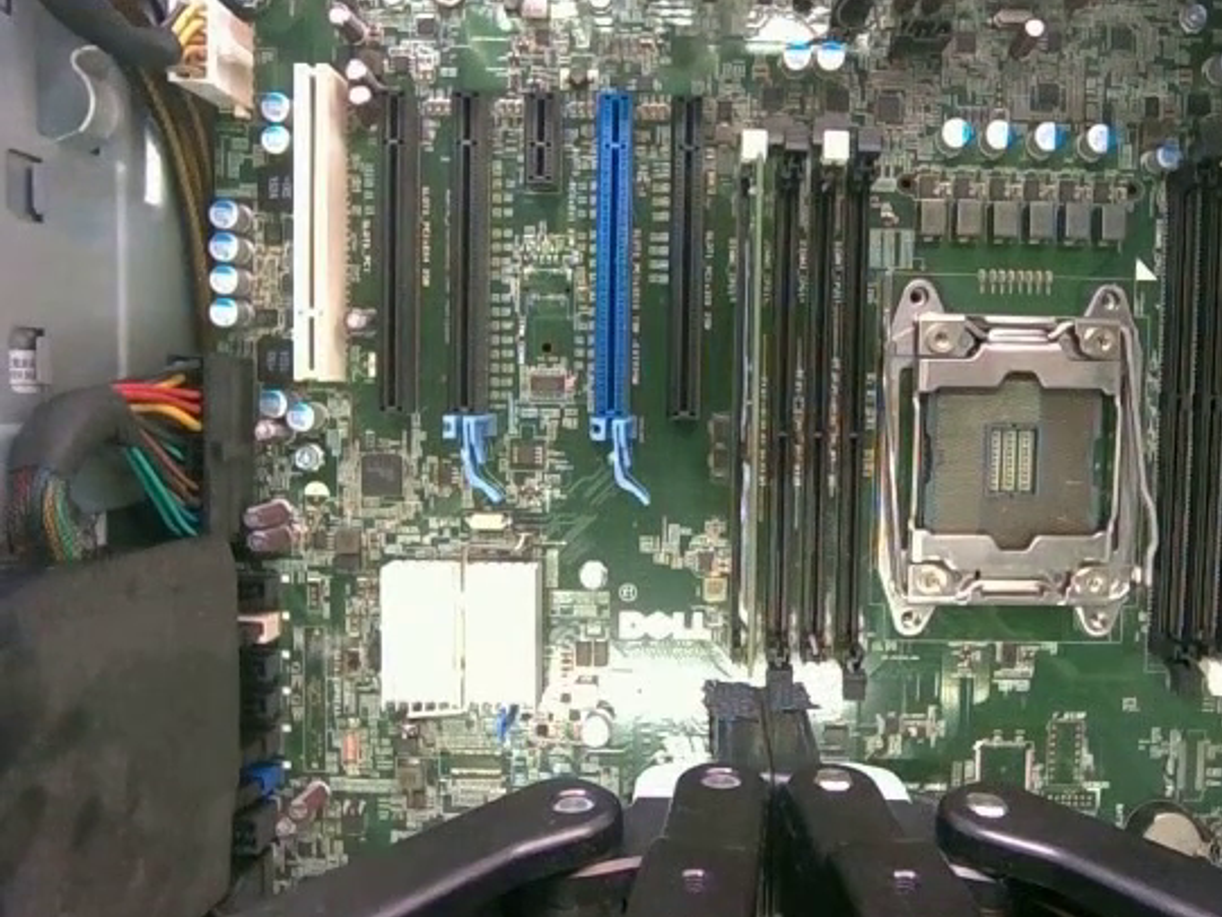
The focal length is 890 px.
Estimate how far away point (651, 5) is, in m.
0.254
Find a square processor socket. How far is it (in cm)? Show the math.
Position in the image: (1017, 482)
Edges: (1017, 317), (1017, 604)
Apparent size = 604 - 317 = 287 px
True size ~ 8.3 cm
Depth = focal length * true size / apparent size = 890 * 8.3 / 287 = 25.7 cm
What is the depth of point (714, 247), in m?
0.257
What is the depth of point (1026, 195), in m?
0.256
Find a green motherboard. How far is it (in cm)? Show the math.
Position in the image: (525, 570)
Edges: (288, 398), (1178, 394)
Apparent size = sqrt((1178 - 288)**2 + (398 - 394)**2) = 890 px
True size ~ 25.8 cm
Depth = focal length * true size / apparent size = 890 * 25.8 / 890 = 25.8 cm
